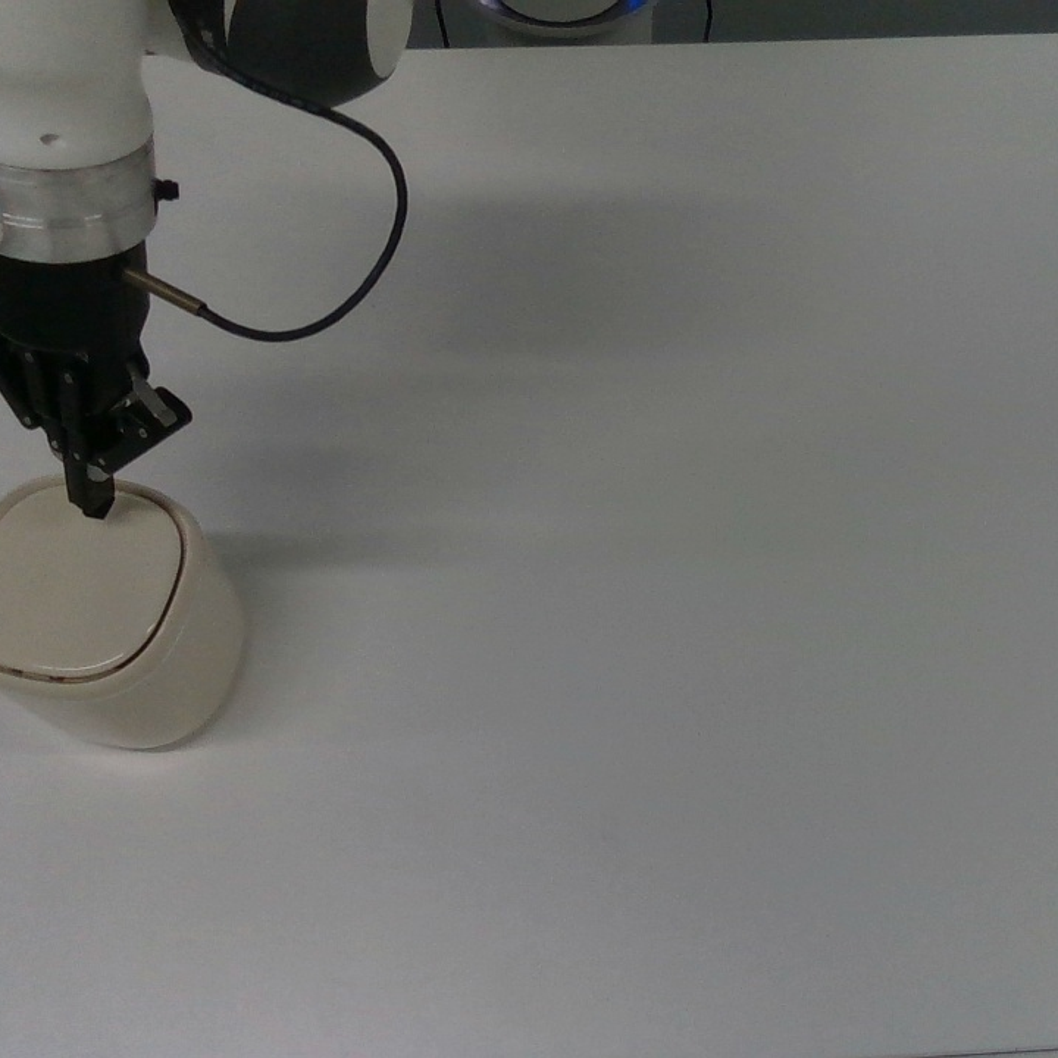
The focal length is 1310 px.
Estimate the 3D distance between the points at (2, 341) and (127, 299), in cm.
10.8
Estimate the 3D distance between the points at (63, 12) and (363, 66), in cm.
12.9
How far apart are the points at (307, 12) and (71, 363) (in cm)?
21.7
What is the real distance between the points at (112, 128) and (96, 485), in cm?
22.5
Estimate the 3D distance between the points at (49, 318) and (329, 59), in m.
0.176
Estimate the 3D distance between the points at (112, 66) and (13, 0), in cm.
4.5
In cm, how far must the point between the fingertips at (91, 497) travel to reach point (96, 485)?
2.5
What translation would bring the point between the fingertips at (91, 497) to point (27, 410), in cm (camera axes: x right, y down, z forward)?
-1.6, -4.5, -4.1
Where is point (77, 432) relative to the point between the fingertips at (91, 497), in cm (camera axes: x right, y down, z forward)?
1.9, -3.2, -6.0
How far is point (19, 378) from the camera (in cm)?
68.5
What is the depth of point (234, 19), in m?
0.571
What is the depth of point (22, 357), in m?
0.650
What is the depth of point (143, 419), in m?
0.659
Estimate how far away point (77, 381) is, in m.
0.645
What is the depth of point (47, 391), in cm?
66.5
